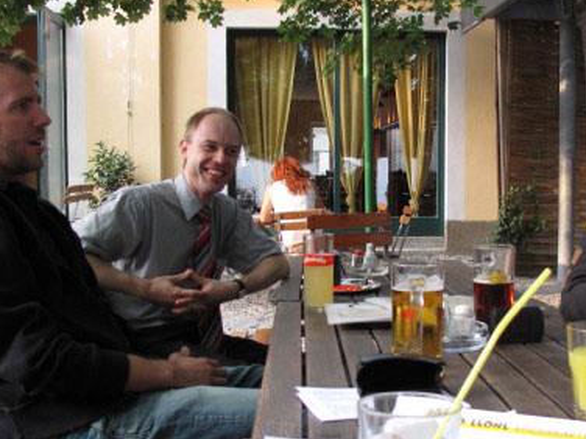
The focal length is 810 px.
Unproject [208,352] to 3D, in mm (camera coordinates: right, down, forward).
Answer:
(-323, 512, 3120)

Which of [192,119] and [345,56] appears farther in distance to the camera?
[345,56]

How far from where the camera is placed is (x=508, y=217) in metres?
9.52

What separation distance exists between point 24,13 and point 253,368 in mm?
3580

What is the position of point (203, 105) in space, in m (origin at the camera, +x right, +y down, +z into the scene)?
(-1.08, -1.40, 10.16)

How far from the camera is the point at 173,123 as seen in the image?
33.3 feet

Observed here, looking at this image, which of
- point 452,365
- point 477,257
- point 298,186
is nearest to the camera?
point 452,365

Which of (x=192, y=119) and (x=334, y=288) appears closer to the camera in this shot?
(x=334, y=288)

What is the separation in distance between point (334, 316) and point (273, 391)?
835 mm

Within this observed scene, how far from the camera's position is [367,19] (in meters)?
5.32

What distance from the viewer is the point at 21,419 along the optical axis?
6.81 ft

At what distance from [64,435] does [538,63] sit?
876 centimetres

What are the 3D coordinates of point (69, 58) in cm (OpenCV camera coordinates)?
(-261, -189, 995)

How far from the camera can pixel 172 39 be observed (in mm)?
10071

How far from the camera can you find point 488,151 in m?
10.1

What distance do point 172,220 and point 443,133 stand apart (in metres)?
7.59

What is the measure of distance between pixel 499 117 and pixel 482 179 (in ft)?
2.63

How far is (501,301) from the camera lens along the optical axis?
2.21 metres

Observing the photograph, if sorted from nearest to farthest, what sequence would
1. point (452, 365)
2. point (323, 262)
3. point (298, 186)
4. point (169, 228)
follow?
1. point (452, 365)
2. point (323, 262)
3. point (169, 228)
4. point (298, 186)

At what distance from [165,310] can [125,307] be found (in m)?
0.15

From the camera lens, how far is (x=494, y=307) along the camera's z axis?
2.21 metres

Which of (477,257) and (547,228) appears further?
(547,228)

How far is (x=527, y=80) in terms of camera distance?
9682mm
